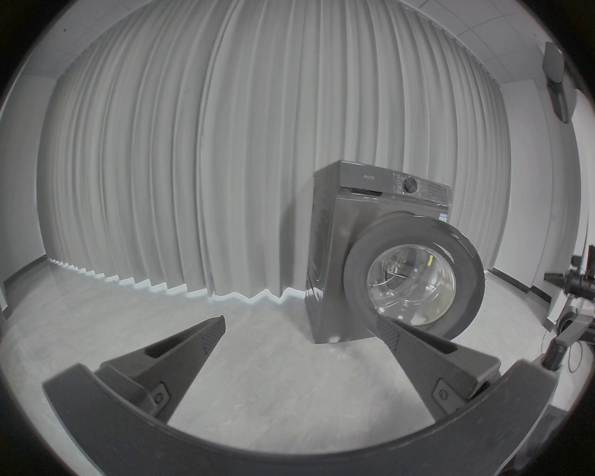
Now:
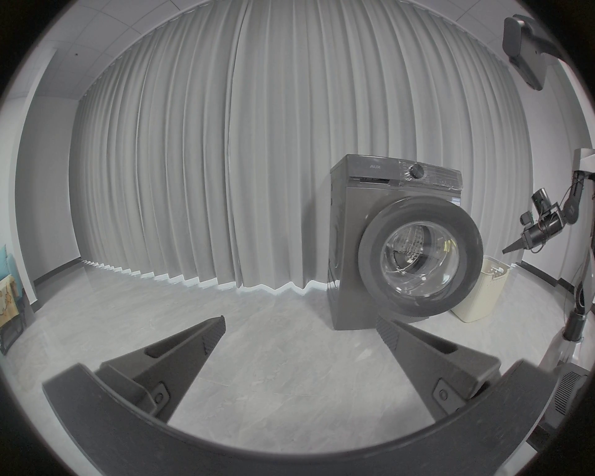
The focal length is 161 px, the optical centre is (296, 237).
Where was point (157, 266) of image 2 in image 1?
[121, 269]
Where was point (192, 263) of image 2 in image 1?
[158, 267]
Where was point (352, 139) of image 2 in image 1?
[339, 143]
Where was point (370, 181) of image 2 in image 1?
[363, 193]
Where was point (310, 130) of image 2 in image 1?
[295, 127]
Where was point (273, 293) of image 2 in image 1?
[248, 303]
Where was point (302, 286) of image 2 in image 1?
[279, 295]
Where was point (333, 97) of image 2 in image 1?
[324, 94]
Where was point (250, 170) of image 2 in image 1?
[226, 167]
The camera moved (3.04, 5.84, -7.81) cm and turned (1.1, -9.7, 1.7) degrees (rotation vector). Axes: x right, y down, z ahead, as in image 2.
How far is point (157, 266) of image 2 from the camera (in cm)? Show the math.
Same point in image 1: (121, 269)
Lens distortion: too large to triangulate
Depth ≈ 120.6 cm
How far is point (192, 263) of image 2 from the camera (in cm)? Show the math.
Same point in image 1: (158, 267)
Lens distortion: too large to triangulate
Depth ≈ 118.3 cm
